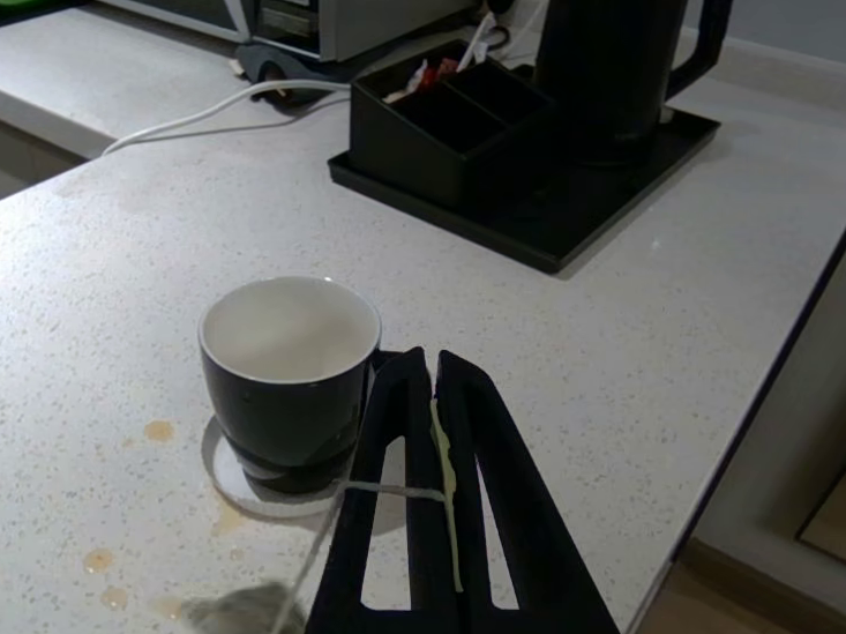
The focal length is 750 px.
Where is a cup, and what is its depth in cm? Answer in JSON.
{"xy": [291, 329], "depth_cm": 40.4}
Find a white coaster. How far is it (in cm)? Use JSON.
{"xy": [266, 502], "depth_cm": 42.1}
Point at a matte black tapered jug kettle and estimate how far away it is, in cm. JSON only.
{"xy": [609, 75], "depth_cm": 66.9}
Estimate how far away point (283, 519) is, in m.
0.415
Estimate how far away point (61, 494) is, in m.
0.420
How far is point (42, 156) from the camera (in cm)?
88.3
